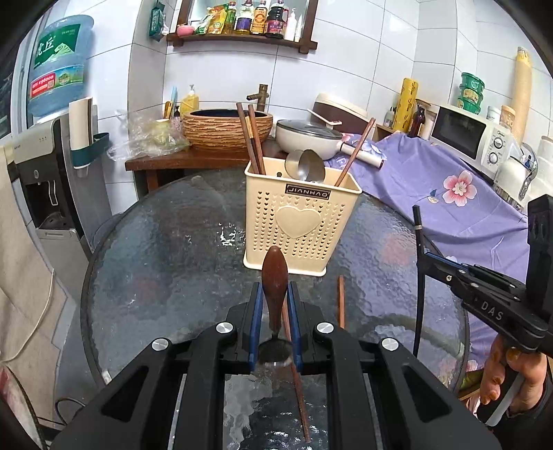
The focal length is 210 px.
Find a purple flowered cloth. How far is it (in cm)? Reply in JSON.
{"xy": [436, 181], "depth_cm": 70.4}
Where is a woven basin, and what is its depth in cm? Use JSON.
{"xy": [212, 128], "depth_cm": 66.7}
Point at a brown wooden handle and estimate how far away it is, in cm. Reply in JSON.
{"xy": [275, 269], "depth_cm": 11.5}
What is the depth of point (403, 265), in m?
0.382
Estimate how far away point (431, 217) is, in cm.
62.7
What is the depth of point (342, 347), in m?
0.067
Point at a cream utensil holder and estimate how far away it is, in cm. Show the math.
Location: (302, 217)
Edge pixels: (246, 211), (346, 223)
Apparent size = √((346 - 246)² + (223 - 211)²) = 101 px
True size ≈ 13.1 cm
Distance = focal length · true size / apparent size = 210 · 13.1 / 101 = 27.2 cm
